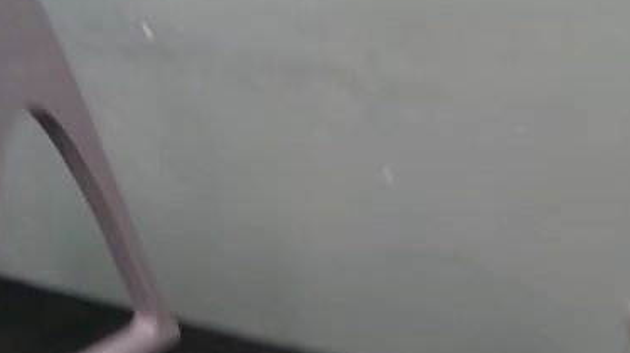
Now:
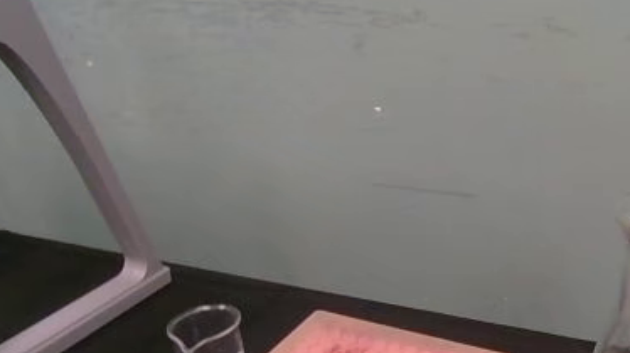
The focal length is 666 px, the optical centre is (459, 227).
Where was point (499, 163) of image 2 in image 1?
[504, 232]
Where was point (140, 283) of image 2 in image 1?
[150, 338]
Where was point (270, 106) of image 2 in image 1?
[283, 166]
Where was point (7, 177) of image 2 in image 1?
[19, 221]
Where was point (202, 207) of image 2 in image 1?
[210, 260]
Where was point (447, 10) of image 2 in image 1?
[459, 85]
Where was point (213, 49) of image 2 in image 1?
[231, 109]
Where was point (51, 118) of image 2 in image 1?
[80, 178]
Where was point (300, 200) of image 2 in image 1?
[307, 258]
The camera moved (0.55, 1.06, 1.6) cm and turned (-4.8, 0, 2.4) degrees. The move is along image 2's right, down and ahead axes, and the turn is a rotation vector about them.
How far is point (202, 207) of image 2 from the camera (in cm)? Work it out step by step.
Same point in image 1: (210, 260)
Lens distortion: small
Without the rotation = (210, 260) rotated by (4.8, 0, -2.4) degrees = (211, 215)
Disparity in x = 211 - 202 = 9 px, too small to triangulate
Depth by eye ~ 85.6 cm
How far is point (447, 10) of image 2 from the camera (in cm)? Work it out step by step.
Same point in image 1: (459, 85)
Lens distortion: small
Without the rotation = (459, 85) rotated by (4.8, 0, -2.4) degrees = (452, 26)
Disparity in y = 26 - 10 = 16 px
Pixels from centre = 26 - 227 = -201 px
Depth = (focal length * move down - pixels from centre * move ahead) / disparity = (666 * 1.06 - (-201) * 1.6) / 16 = (705.96 - (-321.6)) / 16 = 1027.56 / 16 = 64.2 cm
